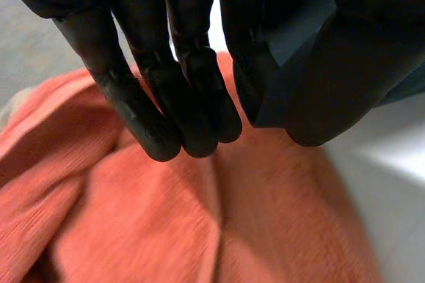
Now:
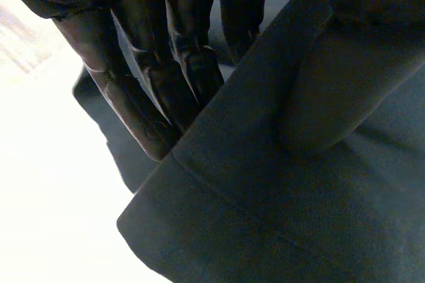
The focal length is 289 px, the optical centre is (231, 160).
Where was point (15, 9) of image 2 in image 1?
out of view
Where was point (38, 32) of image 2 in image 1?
out of view
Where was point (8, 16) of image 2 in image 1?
out of view
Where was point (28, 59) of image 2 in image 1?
out of view
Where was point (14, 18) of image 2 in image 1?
out of view
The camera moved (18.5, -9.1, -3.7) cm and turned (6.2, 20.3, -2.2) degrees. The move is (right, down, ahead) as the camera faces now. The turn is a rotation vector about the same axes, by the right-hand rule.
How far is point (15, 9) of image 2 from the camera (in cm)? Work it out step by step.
Same point in image 1: out of view, so can't triangulate
Depth ≈ 53.8 cm
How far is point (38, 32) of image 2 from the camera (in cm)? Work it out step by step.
Same point in image 1: out of view, so can't triangulate
Depth ≈ 57.4 cm
